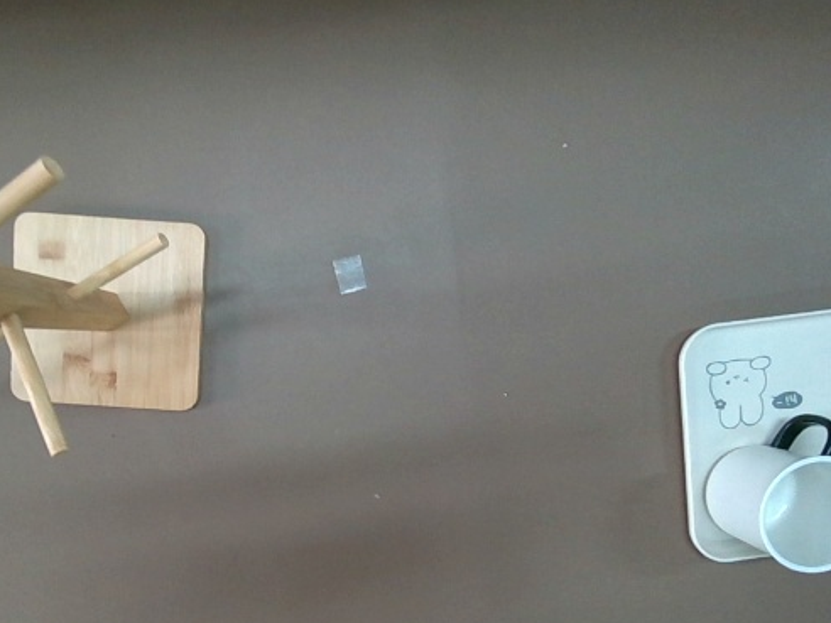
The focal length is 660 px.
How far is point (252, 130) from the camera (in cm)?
55.2
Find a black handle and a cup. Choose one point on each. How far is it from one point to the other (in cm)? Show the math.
Black handle: at (787, 434), depth ~ 58.0 cm
Cup: at (791, 503), depth ~ 60.1 cm
Offset across the image ~ 6.8 cm
Depth offset = 60.1 - 58.0 = 2.1 cm
Total distance = sqrt(offset across the image**2 + depth offset**2) = sqrt(6.8**2 + 2.1**2) = 7.1 cm
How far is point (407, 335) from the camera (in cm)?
57.4
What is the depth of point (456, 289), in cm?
57.1
